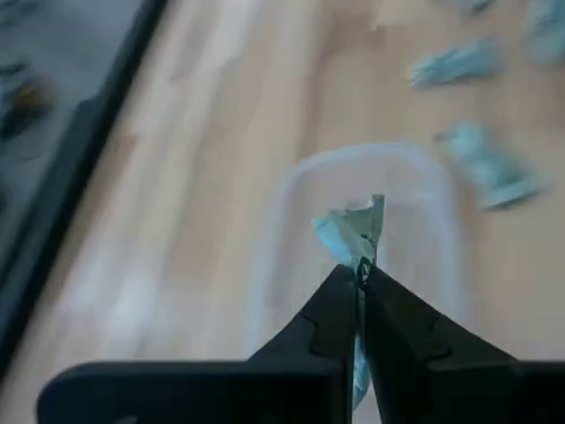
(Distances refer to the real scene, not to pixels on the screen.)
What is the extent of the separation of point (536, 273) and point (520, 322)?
0.025 metres

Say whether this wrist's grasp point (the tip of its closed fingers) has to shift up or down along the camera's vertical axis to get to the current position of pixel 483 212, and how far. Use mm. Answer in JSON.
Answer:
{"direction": "up", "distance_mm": 20}

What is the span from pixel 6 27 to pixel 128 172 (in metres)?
3.904

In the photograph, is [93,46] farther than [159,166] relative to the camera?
Yes

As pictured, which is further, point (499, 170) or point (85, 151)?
point (85, 151)

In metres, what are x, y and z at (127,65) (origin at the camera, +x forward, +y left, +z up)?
(0.430, 0.165, 0.158)

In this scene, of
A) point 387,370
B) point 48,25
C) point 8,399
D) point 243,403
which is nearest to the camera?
point 243,403

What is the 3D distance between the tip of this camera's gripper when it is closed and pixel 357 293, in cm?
2.1

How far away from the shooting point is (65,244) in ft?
1.195

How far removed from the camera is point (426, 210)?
20.9 cm

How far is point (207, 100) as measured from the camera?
1.154 ft

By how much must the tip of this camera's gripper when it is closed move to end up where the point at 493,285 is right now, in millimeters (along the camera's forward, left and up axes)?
(69, -82, -16)

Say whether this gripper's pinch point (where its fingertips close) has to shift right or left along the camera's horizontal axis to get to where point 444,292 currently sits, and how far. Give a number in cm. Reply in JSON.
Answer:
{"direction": "right", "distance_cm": 6.1}

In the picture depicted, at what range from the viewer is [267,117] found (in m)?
0.305

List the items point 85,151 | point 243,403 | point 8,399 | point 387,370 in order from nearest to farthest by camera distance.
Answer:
1. point 243,403
2. point 387,370
3. point 8,399
4. point 85,151

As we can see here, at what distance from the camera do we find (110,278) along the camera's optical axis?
317 mm

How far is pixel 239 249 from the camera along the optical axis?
0.265 meters

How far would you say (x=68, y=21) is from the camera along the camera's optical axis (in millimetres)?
3033

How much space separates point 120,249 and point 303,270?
171 mm

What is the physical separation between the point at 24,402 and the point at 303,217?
0.840 feet

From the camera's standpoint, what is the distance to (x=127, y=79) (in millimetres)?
426

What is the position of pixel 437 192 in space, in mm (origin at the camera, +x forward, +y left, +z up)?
(210, -89, 11)

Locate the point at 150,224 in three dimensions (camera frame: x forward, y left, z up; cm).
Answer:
(32.0, 10.6, -1.0)

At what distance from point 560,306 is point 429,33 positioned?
0.651 feet

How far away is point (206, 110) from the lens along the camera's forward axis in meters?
0.347

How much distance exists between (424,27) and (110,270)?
30.4 centimetres

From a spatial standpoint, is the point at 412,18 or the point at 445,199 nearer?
the point at 445,199
